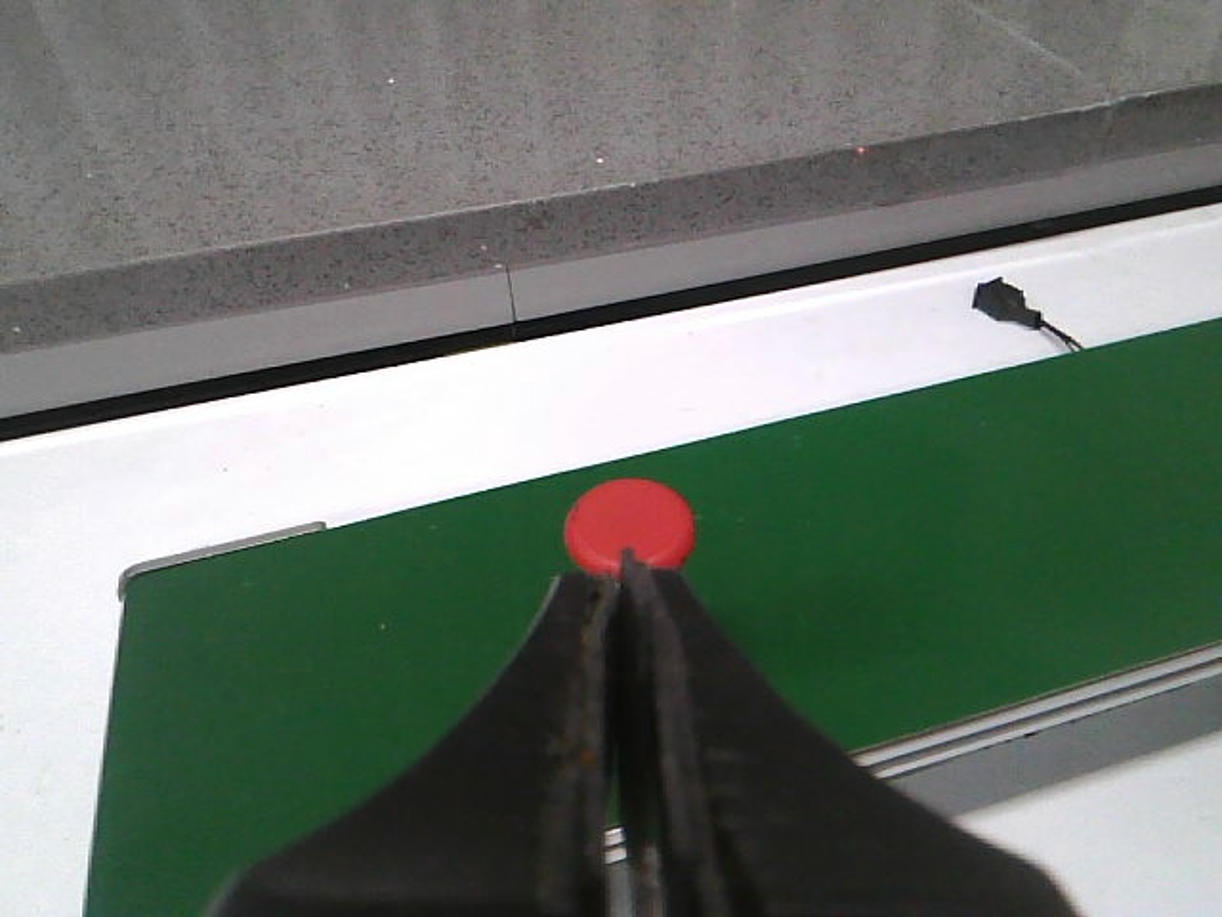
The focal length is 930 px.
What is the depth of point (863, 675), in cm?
31.4
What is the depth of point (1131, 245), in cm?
61.9
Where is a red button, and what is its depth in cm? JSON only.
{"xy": [638, 514], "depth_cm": 23.0}
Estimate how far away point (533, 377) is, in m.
0.547
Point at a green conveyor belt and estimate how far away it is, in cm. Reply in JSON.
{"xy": [936, 554], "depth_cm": 35.0}
